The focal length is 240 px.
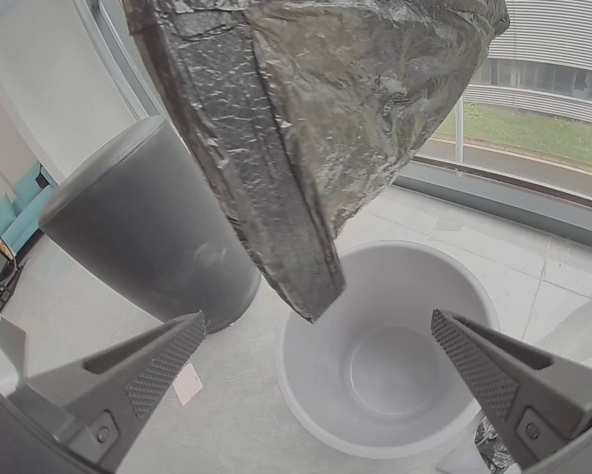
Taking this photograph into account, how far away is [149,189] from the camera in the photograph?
1.148 feet

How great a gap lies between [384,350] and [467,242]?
0.955 feet

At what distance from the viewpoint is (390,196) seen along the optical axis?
2.098 feet

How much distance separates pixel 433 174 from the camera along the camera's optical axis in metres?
0.561

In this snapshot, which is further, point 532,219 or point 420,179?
point 420,179

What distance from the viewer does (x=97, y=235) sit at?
0.331m

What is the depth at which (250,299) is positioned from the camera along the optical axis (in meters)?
0.591

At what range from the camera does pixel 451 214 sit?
520 millimetres

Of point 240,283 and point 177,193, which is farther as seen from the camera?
point 240,283

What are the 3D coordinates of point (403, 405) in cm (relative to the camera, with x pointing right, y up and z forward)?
(17.1, -28.8, 35.0)

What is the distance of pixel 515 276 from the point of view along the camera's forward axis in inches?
14.75

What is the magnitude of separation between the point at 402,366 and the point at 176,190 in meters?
0.495

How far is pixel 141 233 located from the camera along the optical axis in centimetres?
36.3

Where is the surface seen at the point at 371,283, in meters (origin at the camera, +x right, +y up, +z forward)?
(0.105, -0.067, 0.335)

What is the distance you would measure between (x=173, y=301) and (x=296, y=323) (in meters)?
0.304

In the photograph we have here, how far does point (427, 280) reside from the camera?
0.279m

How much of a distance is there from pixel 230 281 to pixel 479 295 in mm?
456

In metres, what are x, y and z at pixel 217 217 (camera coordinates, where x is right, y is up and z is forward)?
(-0.158, 0.036, 0.482)

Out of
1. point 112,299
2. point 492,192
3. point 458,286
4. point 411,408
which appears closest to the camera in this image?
point 458,286

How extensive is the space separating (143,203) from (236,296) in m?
0.294

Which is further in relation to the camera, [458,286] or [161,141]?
[161,141]

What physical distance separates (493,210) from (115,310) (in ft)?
4.131

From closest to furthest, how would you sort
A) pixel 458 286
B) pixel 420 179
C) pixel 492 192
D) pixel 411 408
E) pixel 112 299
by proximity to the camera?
pixel 458 286 < pixel 411 408 < pixel 492 192 < pixel 420 179 < pixel 112 299
